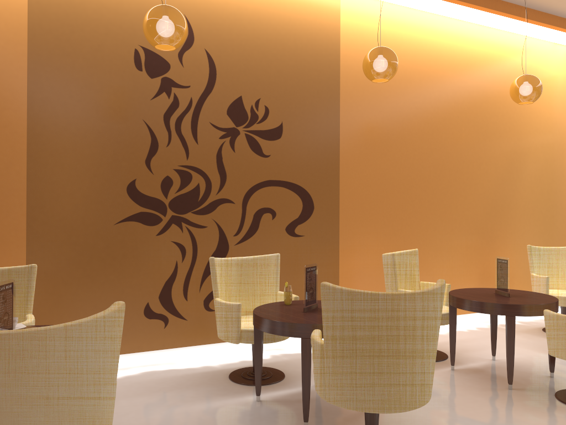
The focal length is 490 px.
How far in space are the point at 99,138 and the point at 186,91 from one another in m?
0.94

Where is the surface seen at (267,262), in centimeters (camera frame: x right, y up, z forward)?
(-14, -46, 452)

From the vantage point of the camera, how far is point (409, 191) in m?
5.91

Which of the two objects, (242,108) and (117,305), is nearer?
(117,305)

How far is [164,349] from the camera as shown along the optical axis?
182 inches

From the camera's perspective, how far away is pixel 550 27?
21.3 ft

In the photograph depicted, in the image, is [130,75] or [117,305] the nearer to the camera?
[117,305]

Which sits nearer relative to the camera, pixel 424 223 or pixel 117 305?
pixel 117 305

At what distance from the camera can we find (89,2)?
4.33m

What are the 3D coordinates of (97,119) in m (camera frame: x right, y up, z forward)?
(-1.65, 0.83, 4.35)

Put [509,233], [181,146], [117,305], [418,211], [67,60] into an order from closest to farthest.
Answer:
[117,305]
[67,60]
[181,146]
[418,211]
[509,233]

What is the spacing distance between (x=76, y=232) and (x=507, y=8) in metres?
5.57

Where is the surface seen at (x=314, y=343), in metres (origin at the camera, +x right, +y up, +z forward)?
(0.18, -0.74, 2.77)

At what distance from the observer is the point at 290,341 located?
17.5 ft

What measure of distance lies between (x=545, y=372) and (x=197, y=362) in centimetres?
311

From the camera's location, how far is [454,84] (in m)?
6.23

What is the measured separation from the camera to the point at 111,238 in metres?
4.41

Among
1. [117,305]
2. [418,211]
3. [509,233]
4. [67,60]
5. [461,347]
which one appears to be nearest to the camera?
[117,305]

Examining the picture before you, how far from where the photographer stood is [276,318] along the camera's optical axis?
10.8 feet

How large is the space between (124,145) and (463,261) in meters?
4.37

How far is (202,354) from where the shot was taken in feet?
15.7

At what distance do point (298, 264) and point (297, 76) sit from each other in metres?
2.02

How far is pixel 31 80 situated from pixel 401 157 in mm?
3952
